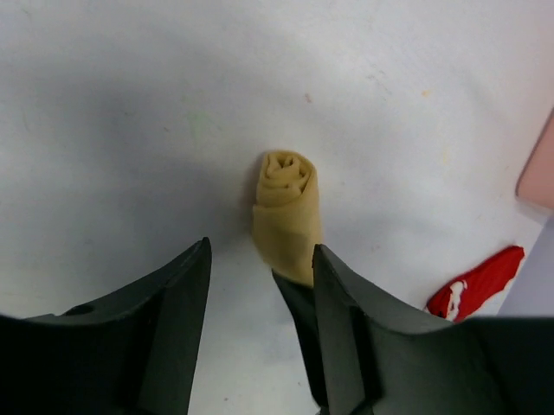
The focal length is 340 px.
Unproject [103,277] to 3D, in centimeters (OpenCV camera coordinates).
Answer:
(-7.6, 3.0, 14.8)

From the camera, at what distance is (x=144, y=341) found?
7.7 centimetres

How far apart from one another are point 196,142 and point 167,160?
0.015m

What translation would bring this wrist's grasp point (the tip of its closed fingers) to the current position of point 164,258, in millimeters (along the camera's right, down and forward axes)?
(-48, 6, 13)

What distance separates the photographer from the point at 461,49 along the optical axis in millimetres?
245

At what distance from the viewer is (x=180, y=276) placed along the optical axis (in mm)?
103

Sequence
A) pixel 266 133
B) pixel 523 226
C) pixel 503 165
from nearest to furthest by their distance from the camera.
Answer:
pixel 266 133
pixel 503 165
pixel 523 226

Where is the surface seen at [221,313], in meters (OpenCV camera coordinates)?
(-0.032, 0.061, 0.197)

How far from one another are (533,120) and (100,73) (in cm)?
43.7

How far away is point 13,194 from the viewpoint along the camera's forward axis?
11.7cm

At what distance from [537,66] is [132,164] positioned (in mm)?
391

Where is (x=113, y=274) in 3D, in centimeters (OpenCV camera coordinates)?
(-7.2, 2.9, 15.0)

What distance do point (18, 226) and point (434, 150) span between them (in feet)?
0.897

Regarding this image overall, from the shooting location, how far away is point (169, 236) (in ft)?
0.523

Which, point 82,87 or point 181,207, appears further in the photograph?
point 181,207

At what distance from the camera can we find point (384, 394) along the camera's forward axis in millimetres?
62

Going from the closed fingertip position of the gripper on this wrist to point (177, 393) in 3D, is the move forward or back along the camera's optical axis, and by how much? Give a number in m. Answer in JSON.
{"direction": "back", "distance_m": 0.046}

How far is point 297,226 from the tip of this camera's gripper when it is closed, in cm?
2.2

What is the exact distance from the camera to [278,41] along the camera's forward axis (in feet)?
0.513

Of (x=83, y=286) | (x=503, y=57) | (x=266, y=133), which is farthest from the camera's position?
(x=503, y=57)

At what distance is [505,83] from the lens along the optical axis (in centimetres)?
30.4

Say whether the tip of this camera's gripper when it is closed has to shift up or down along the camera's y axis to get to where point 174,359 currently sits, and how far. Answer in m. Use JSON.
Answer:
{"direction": "down", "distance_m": 0.026}

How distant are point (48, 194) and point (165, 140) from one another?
0.048 m

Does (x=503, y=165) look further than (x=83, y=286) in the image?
Yes

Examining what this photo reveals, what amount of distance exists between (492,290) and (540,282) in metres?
0.197

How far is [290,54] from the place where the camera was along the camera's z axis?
0.163 m

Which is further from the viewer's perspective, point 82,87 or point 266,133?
point 266,133
